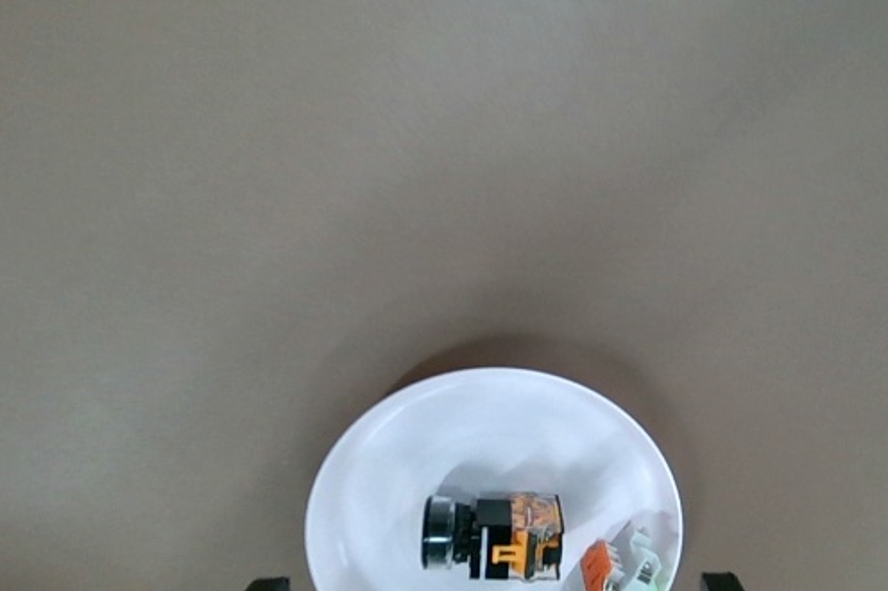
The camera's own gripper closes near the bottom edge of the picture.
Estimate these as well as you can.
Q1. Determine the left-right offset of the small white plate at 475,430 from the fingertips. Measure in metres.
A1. 0.020m left

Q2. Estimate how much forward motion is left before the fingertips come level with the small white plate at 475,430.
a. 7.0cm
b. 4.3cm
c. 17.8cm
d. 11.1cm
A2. c

